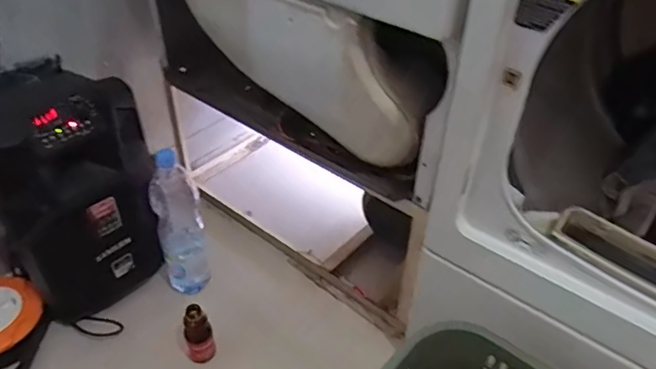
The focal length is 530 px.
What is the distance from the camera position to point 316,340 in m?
1.194

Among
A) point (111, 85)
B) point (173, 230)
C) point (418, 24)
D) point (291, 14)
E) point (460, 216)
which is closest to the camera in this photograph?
point (418, 24)

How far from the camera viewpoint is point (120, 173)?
1.057 m

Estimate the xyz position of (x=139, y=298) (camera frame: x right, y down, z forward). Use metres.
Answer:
(-0.426, 0.257, 1.196)

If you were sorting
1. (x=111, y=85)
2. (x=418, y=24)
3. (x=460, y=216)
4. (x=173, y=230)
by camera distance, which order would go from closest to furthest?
(x=418, y=24) < (x=460, y=216) < (x=111, y=85) < (x=173, y=230)

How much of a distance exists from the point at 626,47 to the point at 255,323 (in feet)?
3.346

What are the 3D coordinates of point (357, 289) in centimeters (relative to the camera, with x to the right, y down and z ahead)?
(7.1, 25.2, 126.3)

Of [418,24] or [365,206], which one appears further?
[365,206]

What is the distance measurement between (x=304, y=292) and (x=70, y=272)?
51.1 centimetres

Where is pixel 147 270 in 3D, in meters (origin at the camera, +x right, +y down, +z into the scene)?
(-0.414, 0.197, 1.211)

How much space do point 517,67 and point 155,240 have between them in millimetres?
868

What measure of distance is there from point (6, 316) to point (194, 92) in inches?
28.15

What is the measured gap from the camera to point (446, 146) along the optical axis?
0.752m

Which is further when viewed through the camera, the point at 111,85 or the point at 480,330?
the point at 111,85

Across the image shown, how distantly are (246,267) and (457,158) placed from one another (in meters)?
0.684

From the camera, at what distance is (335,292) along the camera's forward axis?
1.264 m

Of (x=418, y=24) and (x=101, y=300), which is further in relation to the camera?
(x=101, y=300)

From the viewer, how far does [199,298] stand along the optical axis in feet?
4.030

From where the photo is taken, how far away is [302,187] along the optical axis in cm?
148.0

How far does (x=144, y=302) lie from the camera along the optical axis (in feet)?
3.847

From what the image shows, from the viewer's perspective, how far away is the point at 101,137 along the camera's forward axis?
1.029 meters

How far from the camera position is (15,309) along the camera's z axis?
1129mm

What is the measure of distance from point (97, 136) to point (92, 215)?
15.7 centimetres
